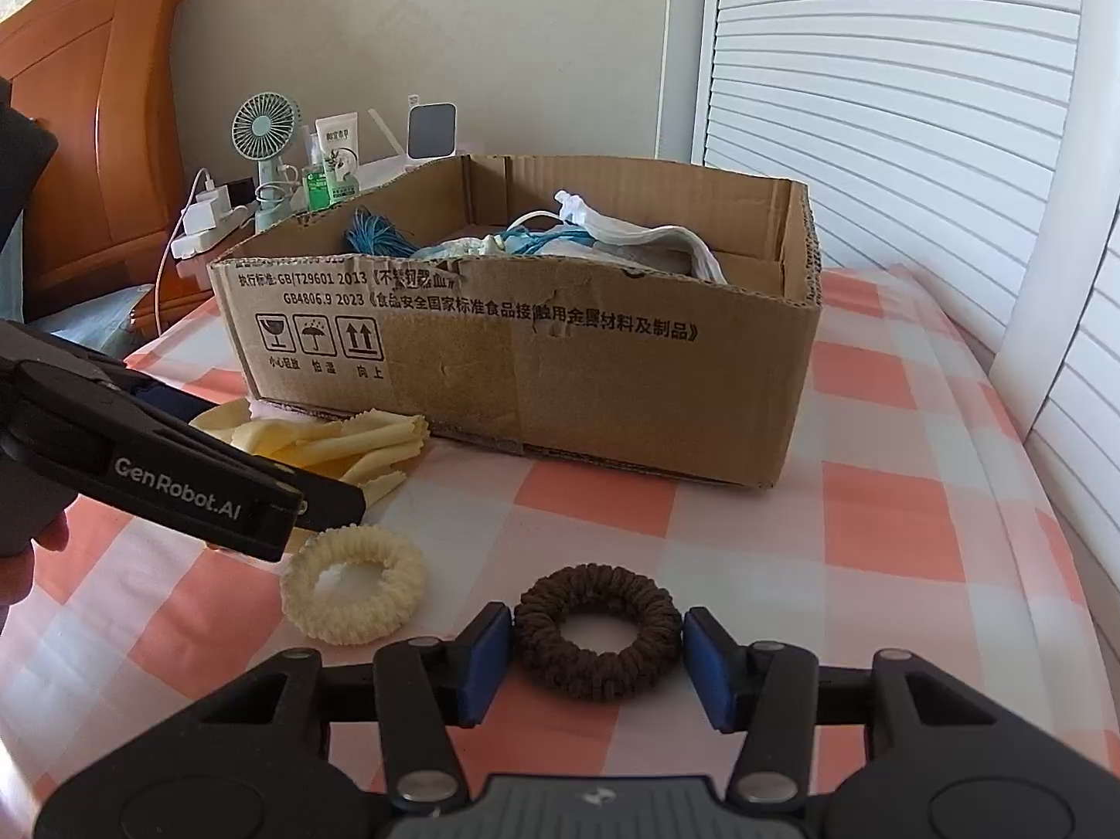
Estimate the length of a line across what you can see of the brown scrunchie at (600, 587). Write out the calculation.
Actual size ~ 3.7 cm
Edge pixels: (593, 702), (601, 564)
Size in the image = sqrt((601 - 593)**2 + (702 - 564)**2) = 138 px
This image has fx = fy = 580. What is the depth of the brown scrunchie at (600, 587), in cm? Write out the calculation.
Depth = focal length * actual size / size in the image = 580 * 3.7 / 138 = 15.6 cm
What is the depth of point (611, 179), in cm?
37.0
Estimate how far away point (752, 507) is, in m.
0.206
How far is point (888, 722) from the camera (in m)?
0.069
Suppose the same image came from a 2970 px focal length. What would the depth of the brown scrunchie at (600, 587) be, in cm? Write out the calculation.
Depth = focal length * actual size / size in the image = 2970 * 3.7 / 138 = 79.6 cm
